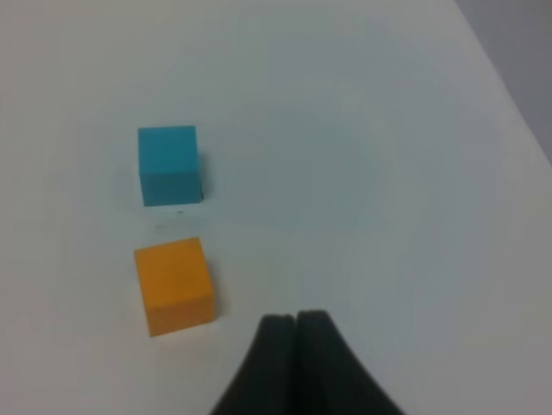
As seen in the photo, from the gripper the blue cube at (169, 160) is off to the left.
The translation of the blue cube at (169, 160) that puts it where the small plain orange cube at (178, 294) is, in camera coordinates, is 1.6 centimetres right, 8.1 centimetres down and 6.3 centimetres back.
